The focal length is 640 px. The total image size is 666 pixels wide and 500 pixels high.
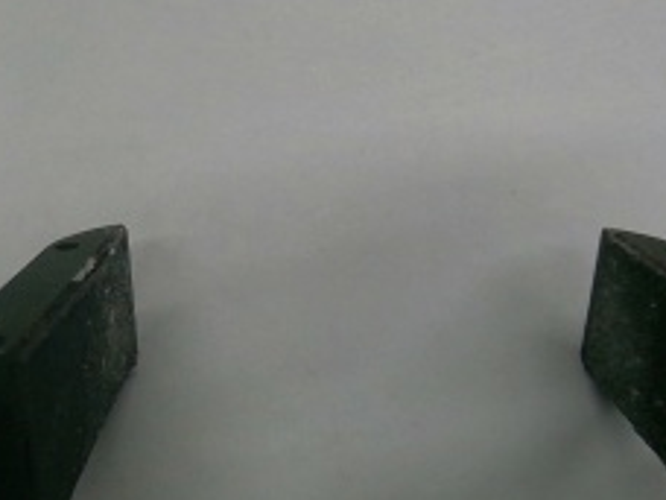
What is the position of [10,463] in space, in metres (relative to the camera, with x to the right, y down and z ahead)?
(-0.033, 0.022, 0.064)

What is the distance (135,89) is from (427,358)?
8.4cm

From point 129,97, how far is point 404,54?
0.203 feet

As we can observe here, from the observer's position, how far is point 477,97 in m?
0.138

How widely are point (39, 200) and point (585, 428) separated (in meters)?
0.111

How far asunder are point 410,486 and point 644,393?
40 millimetres

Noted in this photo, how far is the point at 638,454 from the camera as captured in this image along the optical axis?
0.108 metres

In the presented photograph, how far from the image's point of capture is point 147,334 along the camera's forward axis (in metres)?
0.114

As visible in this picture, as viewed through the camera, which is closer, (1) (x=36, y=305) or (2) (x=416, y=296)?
(1) (x=36, y=305)

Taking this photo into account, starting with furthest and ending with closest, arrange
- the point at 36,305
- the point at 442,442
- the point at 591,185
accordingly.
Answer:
the point at 591,185
the point at 442,442
the point at 36,305

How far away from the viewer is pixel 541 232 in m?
0.125

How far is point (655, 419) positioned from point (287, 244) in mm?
67

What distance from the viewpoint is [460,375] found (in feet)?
0.371

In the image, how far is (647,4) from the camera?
0.497 feet

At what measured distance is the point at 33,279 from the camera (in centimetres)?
7.6

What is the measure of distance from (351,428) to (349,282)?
2.6cm

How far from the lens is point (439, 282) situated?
120 mm

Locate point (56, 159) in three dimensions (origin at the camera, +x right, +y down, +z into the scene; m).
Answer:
(-0.058, -0.019, 0.129)

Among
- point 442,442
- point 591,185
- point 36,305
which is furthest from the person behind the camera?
point 591,185

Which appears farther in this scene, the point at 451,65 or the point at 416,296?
the point at 451,65

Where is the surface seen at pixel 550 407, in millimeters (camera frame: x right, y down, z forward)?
(37, 27, 111)

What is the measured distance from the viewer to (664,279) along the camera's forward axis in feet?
0.262
